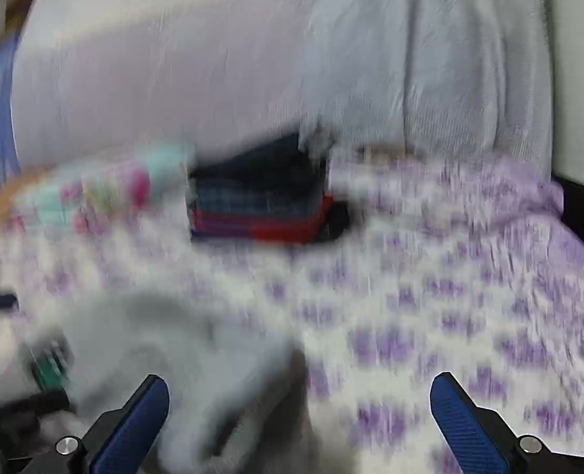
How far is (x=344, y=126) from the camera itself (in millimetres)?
793

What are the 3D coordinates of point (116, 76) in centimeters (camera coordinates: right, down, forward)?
(-58.0, -56.2, 87.7)

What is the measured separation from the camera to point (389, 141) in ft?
2.540

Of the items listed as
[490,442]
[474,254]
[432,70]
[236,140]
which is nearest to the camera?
[490,442]

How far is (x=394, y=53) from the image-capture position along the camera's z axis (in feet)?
2.293

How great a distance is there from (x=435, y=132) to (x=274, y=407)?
791 millimetres

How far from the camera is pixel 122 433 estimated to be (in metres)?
0.068

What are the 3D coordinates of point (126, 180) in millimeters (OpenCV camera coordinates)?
(-383, -144, 683)

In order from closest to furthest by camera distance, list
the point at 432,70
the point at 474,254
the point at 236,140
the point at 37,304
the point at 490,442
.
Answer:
the point at 490,442
the point at 37,304
the point at 474,254
the point at 432,70
the point at 236,140

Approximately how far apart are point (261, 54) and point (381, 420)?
35.35 inches

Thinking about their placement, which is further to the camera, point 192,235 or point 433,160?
point 433,160

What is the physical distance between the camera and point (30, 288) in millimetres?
389

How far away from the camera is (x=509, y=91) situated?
683mm

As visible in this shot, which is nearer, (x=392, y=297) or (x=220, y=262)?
(x=392, y=297)

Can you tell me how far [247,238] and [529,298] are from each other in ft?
1.505

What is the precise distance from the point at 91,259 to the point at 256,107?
1.940 ft

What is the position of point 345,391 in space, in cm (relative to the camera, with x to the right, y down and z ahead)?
(4.4, 12.8, 24.6)

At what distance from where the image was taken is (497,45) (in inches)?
25.21

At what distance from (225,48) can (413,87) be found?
530 millimetres

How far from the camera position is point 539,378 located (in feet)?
0.745

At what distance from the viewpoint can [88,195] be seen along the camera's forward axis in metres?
0.590

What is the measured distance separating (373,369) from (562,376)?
0.686 ft

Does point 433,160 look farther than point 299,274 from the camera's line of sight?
Yes
